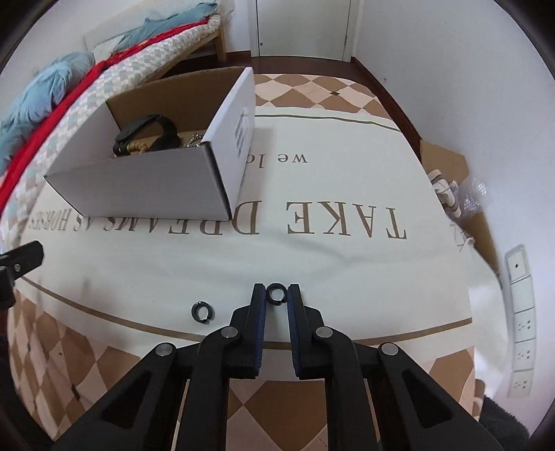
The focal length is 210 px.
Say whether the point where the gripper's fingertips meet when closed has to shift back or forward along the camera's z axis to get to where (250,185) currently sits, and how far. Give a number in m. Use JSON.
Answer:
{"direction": "forward", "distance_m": 0.038}

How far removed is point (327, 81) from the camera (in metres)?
0.269

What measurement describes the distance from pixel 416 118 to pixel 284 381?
119.7cm

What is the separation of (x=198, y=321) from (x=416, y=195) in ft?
0.673

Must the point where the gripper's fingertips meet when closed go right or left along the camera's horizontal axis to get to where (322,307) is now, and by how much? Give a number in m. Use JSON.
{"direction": "right", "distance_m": 0.027}

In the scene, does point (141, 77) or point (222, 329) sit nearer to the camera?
point (222, 329)

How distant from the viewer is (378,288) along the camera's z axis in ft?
0.425

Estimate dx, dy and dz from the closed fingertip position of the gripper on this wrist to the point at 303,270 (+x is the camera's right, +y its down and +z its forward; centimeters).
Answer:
(1.7, -1.4, 0.7)

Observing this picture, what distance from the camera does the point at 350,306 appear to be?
12.5 cm

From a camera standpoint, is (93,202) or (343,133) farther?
(343,133)

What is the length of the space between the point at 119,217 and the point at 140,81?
678 millimetres

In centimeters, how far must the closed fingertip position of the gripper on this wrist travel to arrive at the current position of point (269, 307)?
0.9

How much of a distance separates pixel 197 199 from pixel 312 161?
10.5 centimetres

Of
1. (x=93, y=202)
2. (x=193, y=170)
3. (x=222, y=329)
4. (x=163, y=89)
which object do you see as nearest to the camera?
(x=222, y=329)

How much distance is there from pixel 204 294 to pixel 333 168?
144 millimetres

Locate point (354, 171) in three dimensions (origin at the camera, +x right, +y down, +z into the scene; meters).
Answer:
(0.070, -0.058, 0.176)

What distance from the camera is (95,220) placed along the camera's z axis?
0.157 meters

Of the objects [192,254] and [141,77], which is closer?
[192,254]

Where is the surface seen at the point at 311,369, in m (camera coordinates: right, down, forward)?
(0.012, 0.046, 0.062)

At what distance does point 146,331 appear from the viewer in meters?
0.116

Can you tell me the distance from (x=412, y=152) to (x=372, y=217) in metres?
0.123

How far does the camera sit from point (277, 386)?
4.09 inches

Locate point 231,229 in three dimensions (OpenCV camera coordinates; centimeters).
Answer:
(-3.1, -0.5, 15.0)

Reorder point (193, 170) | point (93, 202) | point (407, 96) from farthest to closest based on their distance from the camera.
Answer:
point (407, 96)
point (93, 202)
point (193, 170)

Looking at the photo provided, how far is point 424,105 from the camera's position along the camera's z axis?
0.692 meters

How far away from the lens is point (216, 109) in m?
0.183

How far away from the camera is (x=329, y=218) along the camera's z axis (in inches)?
6.02
